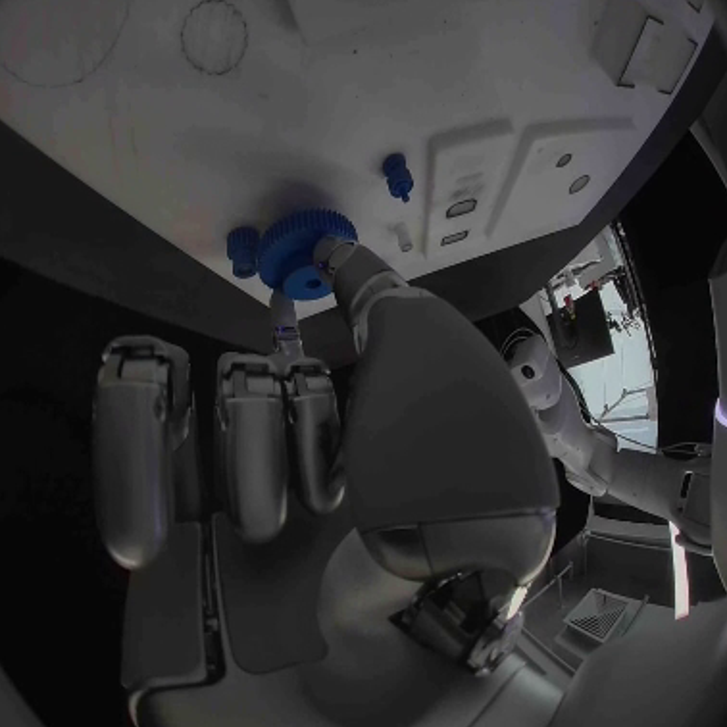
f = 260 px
| measured distance the point at (266, 58) to the small blue peg at (397, 174) | 8.0 cm |
| est. distance the point at (545, 158) to the point at (497, 114) | 5.8 cm |
| the point at (145, 249)/the point at (233, 100) closer to camera | The point at (233, 100) |
| the small blue peg at (397, 174) depth value | 12.0 cm |
| extra depth of the point at (545, 158) over the point at (497, 114) | 2.6 cm |
| distance camera to the point at (266, 58) | 6.0 cm |
| true distance the point at (233, 100) to the point at (372, 149) | 7.1 cm |
